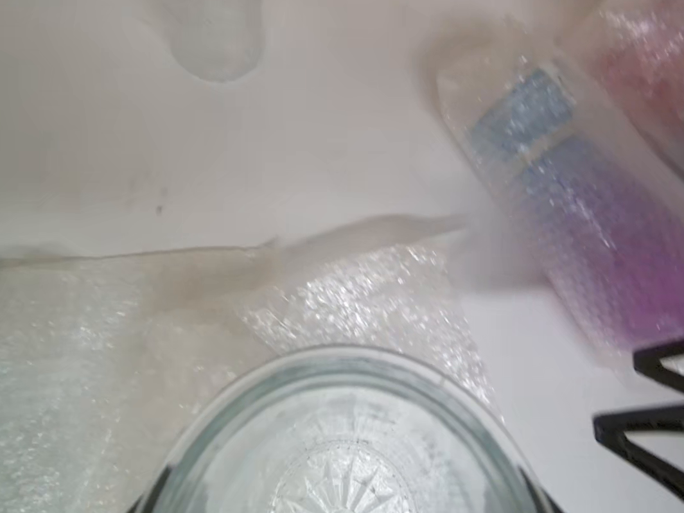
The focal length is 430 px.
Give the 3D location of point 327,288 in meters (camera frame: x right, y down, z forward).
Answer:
(-0.012, 0.025, 0.366)

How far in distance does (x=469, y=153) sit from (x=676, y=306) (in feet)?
0.66

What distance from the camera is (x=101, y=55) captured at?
1.240 ft

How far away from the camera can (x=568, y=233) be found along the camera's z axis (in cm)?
37.0

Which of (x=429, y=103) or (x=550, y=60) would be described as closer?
(x=550, y=60)

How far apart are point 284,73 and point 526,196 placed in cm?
24.5

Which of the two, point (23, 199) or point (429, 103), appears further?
point (429, 103)

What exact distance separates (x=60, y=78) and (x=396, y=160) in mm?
300

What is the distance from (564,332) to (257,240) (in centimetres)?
28.9

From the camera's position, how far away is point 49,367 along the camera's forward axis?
314mm

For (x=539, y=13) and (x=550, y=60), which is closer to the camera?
(x=550, y=60)

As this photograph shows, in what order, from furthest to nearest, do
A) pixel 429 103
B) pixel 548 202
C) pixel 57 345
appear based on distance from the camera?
pixel 429 103
pixel 548 202
pixel 57 345

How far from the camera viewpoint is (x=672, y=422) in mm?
216

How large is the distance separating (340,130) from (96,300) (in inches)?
9.64

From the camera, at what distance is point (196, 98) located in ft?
1.26

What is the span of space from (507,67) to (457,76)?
0.138 ft

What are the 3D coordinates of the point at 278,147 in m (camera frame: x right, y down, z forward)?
(-0.057, -0.092, 0.387)

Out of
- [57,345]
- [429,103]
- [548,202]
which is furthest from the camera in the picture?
[429,103]

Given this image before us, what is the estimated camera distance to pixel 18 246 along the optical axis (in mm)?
332

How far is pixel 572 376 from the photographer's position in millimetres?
389

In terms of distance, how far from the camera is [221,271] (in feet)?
1.16

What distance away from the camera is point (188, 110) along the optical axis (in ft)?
1.25

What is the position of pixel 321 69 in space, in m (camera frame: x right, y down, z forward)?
(-0.020, -0.169, 0.412)
